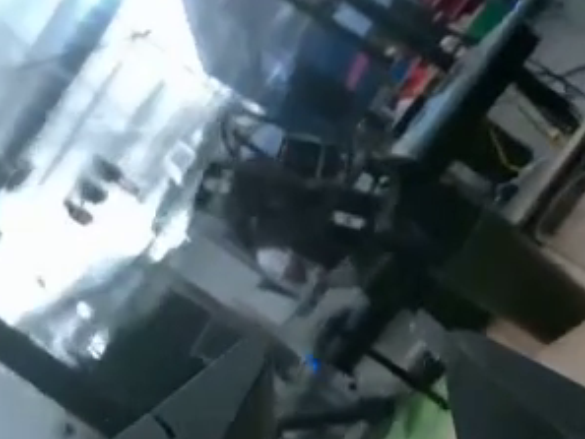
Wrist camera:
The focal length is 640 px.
Query: How far is pixel x=379, y=63 from me, looking through this camera?
1: 5.02 m 2: 1.02 m 3: 2.96 m 4: 1.74 m
Result: 2
Query: Let me know the depth of pixel x=77, y=294.
1: 1.31 m 2: 3.88 m 3: 2.25 m 4: 0.76 m
Result: 2
Query: Quick one: depth of pixel x=217, y=56?
1: 0.98 m 2: 1.44 m 3: 2.10 m 4: 3.06 m
Result: 2
Query: Distance from camera to pixel x=28, y=258: does it exceed 8.9 m?
1: Yes 2: No
Result: 2
Query: Pixel x=199, y=8 and pixel x=463, y=132: which of them is farther from the lens?
1: pixel x=463, y=132 2: pixel x=199, y=8
Result: 2
Query: How far back from the lens is pixel x=48, y=75?
1: 7.32 m 2: 3.85 m
Result: 2
Query: How much distance lies between pixel x=217, y=56 and pixel x=379, y=63, point to point?
1: 1.13 m 2: 0.77 m 3: 0.52 m
Result: 3
